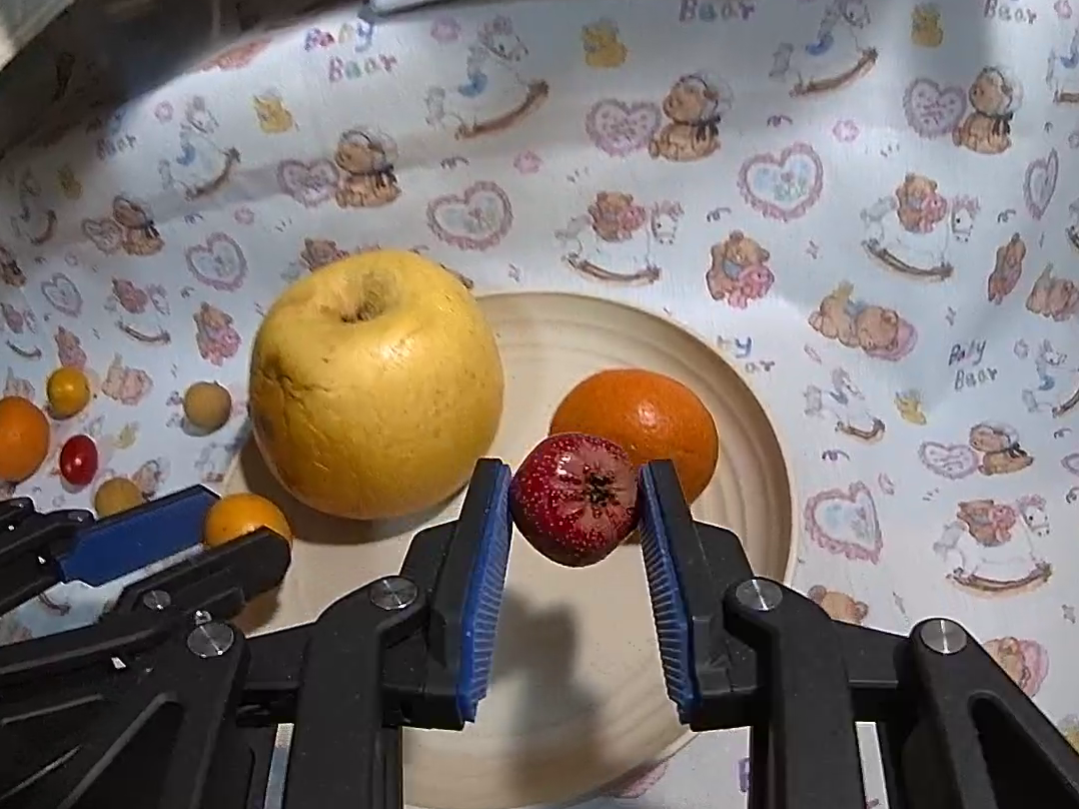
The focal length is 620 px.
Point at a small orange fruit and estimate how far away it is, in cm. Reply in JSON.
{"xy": [232, 517], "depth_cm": 15.6}
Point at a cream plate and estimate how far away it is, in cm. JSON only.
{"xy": [577, 707], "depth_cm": 14.7}
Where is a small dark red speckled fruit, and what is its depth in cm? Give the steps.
Location: (572, 494)
Endpoints: (530, 542), (622, 451)
Span in the image = √((622 - 530)² + (542 - 451)²) = 129 px
Real span ≈ 2.5 cm
Depth = focal length × real span / span in the image = 620 × 2.5 / 129 = 12.0 cm
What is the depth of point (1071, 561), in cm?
15.3
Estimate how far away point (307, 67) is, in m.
0.207
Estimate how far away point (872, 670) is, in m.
0.064
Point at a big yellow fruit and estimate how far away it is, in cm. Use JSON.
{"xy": [376, 367], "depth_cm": 16.5}
